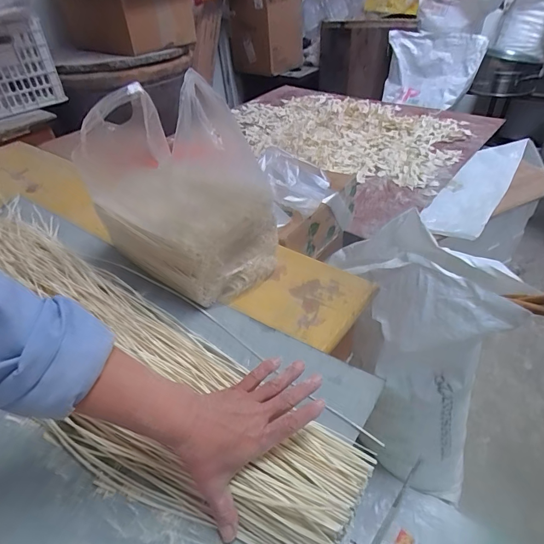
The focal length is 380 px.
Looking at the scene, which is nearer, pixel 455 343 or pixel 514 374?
pixel 455 343

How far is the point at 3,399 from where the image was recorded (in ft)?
0.971

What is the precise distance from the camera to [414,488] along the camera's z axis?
109.8 cm

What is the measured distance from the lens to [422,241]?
0.809 m

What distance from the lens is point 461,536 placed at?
103.9 cm

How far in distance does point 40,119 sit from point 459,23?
7.012ft

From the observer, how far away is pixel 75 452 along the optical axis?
44.8 cm

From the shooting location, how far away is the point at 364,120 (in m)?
1.536

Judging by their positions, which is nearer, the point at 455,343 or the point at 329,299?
the point at 329,299

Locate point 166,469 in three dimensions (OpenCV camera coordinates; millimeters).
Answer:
(-118, 220, 419)

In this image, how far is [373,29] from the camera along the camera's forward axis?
2.170m

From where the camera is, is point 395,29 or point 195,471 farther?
point 395,29

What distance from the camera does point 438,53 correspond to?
2.017m

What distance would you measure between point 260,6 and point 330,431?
2.378 meters

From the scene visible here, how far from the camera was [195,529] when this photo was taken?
0.383m

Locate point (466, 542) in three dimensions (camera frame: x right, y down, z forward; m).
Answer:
(0.533, 0.741, 1.030)

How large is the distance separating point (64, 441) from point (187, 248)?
28.9 centimetres

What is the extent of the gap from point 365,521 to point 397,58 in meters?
2.253

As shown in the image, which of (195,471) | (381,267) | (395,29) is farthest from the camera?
(395,29)

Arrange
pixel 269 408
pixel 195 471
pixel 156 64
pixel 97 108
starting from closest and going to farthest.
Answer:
pixel 195 471
pixel 269 408
pixel 97 108
pixel 156 64

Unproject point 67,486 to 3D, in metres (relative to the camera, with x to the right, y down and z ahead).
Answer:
(-0.231, 0.242, 0.424)

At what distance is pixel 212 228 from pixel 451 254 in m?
0.495

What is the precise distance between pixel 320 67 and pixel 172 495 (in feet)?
8.488
